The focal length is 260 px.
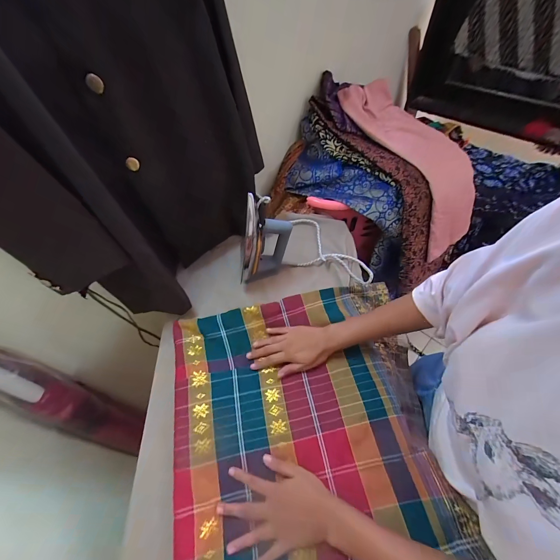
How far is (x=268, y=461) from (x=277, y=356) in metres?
0.167

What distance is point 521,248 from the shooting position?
0.735 feet

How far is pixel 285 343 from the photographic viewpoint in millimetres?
508

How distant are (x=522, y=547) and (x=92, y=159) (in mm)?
660

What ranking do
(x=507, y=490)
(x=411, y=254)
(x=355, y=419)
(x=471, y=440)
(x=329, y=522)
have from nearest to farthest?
(x=507, y=490), (x=471, y=440), (x=329, y=522), (x=355, y=419), (x=411, y=254)

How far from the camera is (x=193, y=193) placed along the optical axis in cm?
49.6

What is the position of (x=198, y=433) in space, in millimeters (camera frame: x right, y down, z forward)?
(-137, 258, 434)

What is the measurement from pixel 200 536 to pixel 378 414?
1.040 ft

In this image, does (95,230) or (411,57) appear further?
(411,57)

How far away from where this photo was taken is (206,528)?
383 mm

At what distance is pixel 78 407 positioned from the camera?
0.607 meters

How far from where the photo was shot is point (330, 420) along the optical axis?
43.0cm

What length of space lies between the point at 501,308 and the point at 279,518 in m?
0.393

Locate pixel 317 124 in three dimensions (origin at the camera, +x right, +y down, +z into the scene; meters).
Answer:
(0.099, -0.414, 0.690)

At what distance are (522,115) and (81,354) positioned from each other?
1.426 meters

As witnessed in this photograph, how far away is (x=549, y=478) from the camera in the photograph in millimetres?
187

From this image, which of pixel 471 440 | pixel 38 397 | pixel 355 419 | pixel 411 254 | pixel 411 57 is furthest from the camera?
pixel 411 57

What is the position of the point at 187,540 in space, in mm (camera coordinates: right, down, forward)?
(-132, 372, 369)

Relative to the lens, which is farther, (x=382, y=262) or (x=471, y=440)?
(x=382, y=262)

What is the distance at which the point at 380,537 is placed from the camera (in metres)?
0.310

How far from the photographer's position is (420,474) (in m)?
0.363

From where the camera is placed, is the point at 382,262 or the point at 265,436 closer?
the point at 265,436
